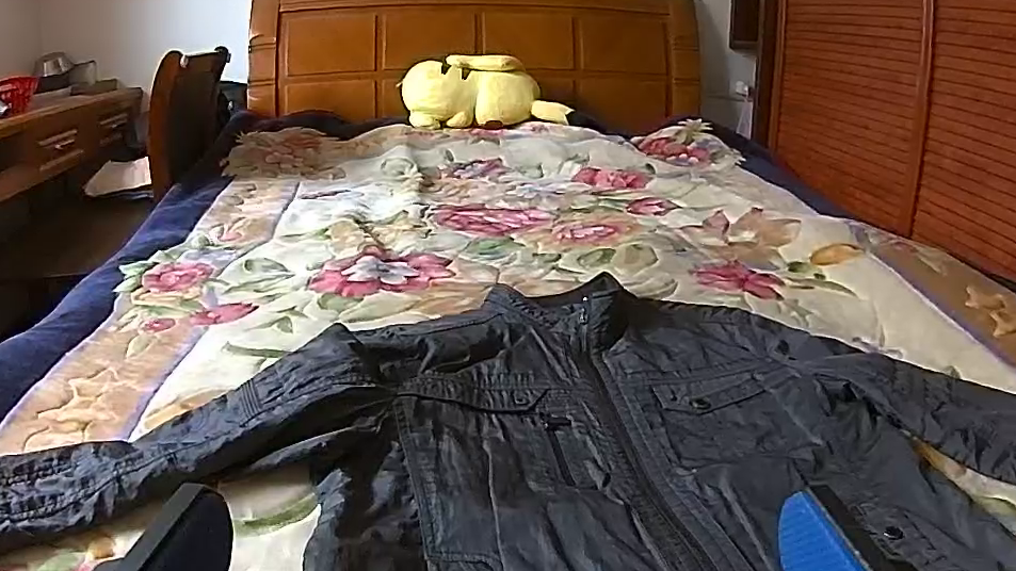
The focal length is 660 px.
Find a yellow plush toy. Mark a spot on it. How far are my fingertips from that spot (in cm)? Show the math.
Where the fingertips would meet: pixel (502, 484), depth ≈ 13.1 cm
Yellow plush toy: pixel (457, 92), depth ≈ 163.5 cm
Ahead = object depth - fingertip depth = 163.5 - 13.1 = 150.4 cm
Right of the fingertips ≈ -11.7 cm
Down from the fingertips ≈ -60.5 cm
Distance = sqrt(ahead^2 + right^2 + down^2) = sqrt(150.4^2 + (-11.7)^2 + (-60.5)^2) = 162.5 cm
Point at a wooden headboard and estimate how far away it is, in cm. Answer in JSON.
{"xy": [617, 53], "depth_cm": 186.0}
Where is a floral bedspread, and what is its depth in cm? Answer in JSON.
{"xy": [387, 226], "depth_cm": 109.9}
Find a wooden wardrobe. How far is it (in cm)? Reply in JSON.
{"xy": [1009, 58], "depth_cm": 79.2}
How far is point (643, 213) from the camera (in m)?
1.185
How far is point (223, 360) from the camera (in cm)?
65.1
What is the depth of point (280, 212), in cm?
116.8
